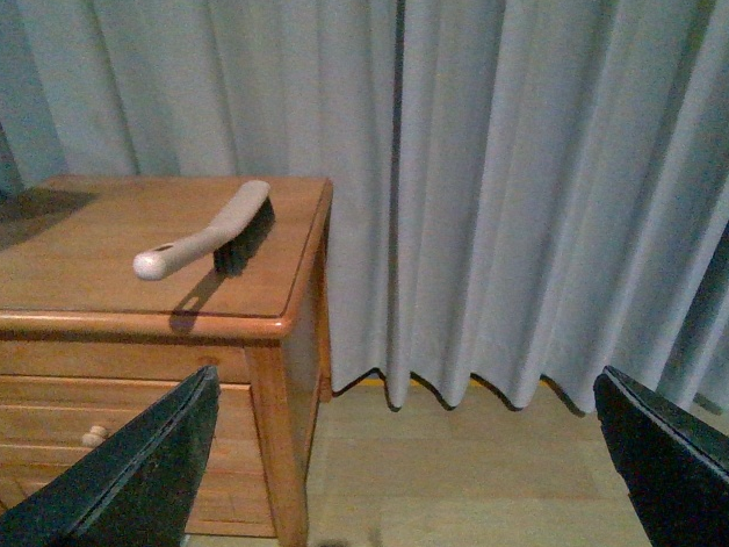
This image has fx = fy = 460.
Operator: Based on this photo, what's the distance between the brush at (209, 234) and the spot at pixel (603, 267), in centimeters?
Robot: 74.5
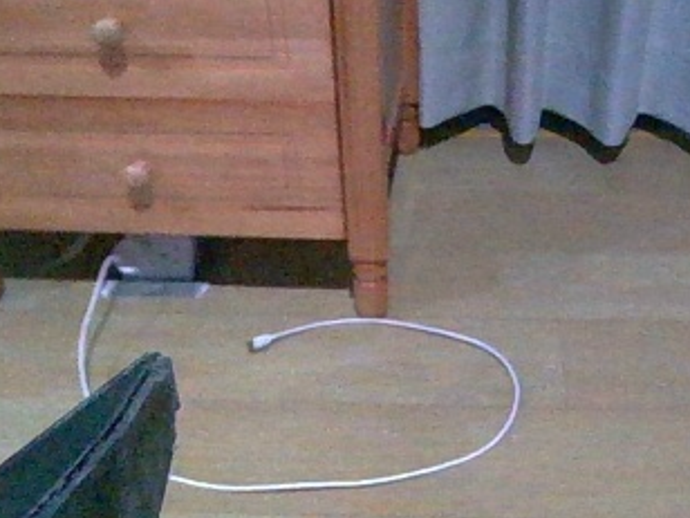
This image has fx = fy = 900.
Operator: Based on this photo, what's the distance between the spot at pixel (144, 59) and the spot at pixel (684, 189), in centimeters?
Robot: 68.1
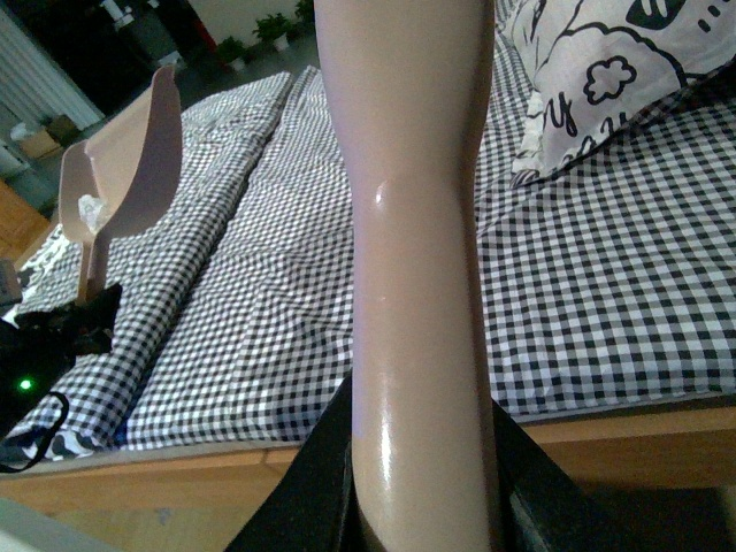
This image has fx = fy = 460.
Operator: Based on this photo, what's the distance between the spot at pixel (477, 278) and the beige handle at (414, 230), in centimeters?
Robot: 1.4
